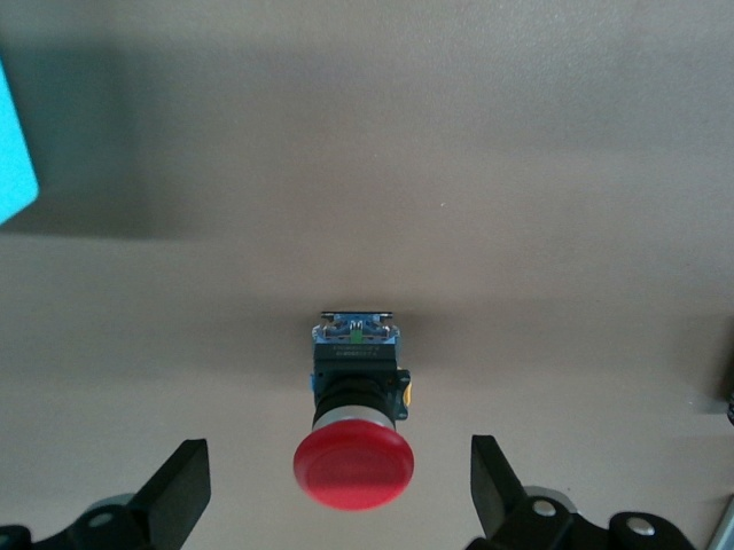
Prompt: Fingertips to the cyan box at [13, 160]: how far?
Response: About 15.4 cm straight-line.

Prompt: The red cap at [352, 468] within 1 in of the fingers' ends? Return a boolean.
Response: True

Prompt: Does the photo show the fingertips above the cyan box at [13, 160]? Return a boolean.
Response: False.

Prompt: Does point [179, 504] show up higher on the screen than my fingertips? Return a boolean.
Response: False.

